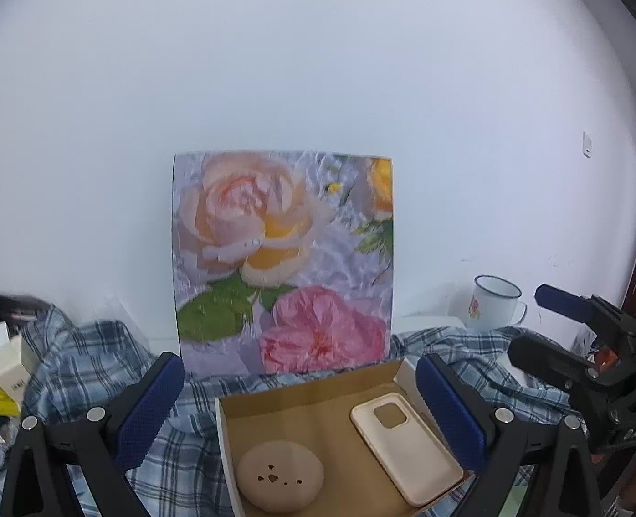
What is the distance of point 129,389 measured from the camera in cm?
6.9

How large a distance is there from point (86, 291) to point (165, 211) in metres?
0.201

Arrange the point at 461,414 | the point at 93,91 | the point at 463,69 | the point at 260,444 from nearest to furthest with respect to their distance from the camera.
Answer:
the point at 461,414 < the point at 260,444 < the point at 93,91 < the point at 463,69

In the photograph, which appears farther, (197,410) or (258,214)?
(258,214)

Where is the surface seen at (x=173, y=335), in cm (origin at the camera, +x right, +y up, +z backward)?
(-24.2, -12.8, -41.2)

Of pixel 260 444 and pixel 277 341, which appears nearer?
pixel 260 444

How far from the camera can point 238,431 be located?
25.3 cm

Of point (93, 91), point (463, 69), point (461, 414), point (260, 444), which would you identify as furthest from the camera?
point (463, 69)

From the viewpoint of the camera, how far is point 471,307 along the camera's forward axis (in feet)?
1.618

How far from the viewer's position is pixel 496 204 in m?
0.534

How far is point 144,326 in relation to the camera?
39.2cm

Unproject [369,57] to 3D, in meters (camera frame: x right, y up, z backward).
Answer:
(0.088, 0.326, -0.363)

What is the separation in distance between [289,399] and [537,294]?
276mm

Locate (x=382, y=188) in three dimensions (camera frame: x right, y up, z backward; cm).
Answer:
(9.0, 9.8, -37.7)

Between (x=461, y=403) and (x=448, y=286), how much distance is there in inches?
21.30

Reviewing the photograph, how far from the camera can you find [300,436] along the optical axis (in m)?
0.257

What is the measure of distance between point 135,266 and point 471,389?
43.4 cm

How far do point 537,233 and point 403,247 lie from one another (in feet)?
1.616

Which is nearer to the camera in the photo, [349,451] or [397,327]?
[349,451]

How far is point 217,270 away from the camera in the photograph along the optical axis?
33.3 centimetres

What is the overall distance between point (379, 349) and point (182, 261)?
297 mm

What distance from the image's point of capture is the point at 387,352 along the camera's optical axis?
0.391 metres

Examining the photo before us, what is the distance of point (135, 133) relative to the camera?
302mm
